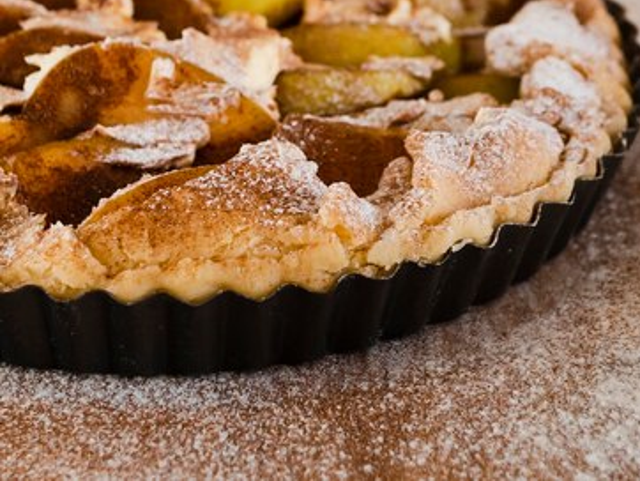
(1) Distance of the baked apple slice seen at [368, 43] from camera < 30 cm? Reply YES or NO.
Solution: NO
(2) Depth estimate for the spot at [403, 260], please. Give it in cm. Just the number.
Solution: 61.1
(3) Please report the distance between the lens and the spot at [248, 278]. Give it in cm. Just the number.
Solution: 60.5
